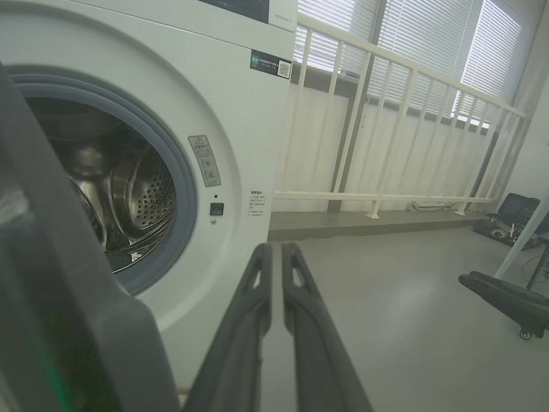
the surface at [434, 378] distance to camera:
29.6 inches
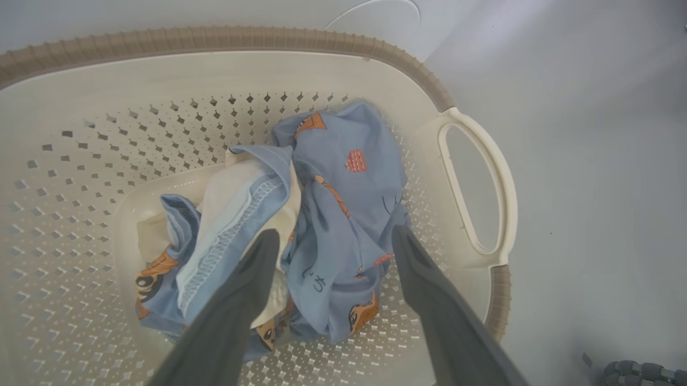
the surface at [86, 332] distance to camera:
7.5 inches
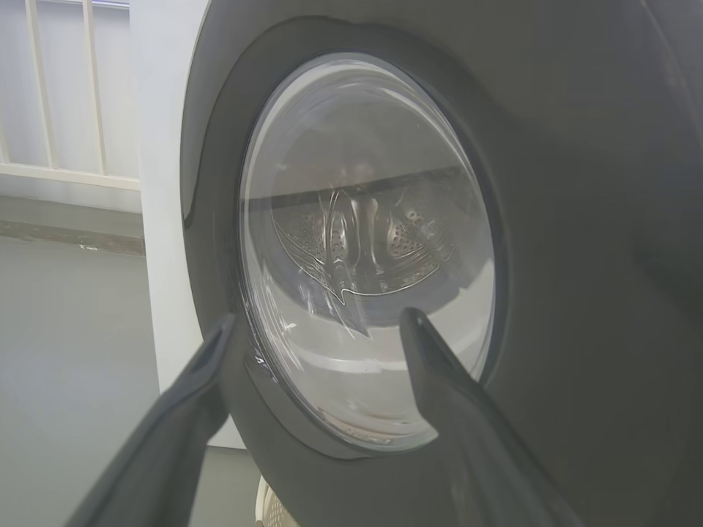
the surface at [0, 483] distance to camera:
19.9 inches
